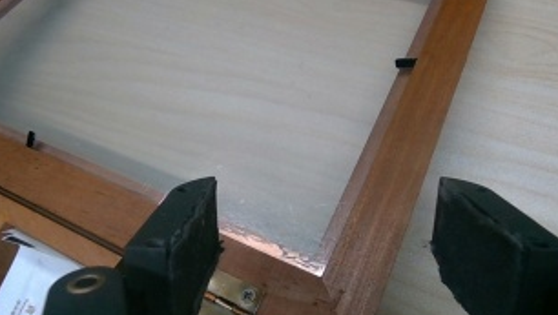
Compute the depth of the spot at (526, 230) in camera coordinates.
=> 6.8 centimetres
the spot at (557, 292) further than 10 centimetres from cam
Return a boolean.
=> false
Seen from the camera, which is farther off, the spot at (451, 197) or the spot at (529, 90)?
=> the spot at (529, 90)
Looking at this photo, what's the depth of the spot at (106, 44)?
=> 23.8 centimetres
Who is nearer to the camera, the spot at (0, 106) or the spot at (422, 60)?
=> the spot at (422, 60)
